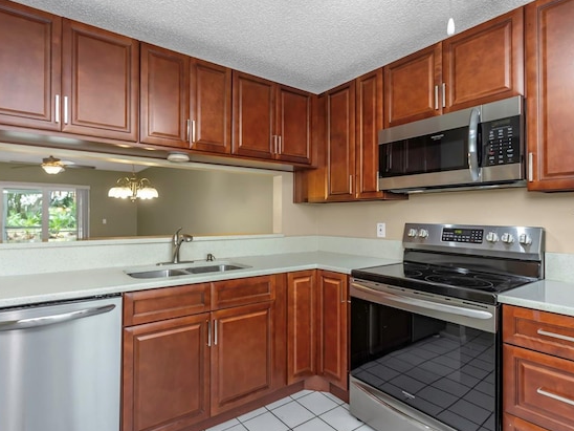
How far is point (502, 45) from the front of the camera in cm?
176

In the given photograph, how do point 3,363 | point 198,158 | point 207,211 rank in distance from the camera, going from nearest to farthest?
point 3,363, point 198,158, point 207,211

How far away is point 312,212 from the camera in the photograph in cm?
321

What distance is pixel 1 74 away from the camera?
1530 millimetres

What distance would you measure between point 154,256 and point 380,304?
1508mm

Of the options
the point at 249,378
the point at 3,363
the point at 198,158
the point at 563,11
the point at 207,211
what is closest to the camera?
the point at 3,363

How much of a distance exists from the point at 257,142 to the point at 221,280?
1.04 meters

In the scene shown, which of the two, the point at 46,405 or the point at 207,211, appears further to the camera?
the point at 207,211

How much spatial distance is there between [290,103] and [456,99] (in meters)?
1.17

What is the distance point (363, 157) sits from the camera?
2.46 meters

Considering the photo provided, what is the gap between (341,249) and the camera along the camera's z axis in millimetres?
2982

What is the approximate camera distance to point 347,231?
2959mm

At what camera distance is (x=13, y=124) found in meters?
1.56

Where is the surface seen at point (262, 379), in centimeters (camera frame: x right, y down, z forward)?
(-16, 103, 212)

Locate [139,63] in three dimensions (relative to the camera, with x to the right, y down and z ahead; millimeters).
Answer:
(-856, -882, 1904)

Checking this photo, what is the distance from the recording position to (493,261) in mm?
1989

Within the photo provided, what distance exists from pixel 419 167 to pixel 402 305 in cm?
87

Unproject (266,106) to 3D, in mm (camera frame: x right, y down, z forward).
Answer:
(-154, -805, 2466)

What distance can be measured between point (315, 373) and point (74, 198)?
758 cm

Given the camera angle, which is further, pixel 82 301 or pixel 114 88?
pixel 114 88

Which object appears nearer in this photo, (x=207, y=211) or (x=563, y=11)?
(x=563, y=11)

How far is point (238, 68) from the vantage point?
7.63 feet

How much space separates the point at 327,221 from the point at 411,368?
1.57 metres
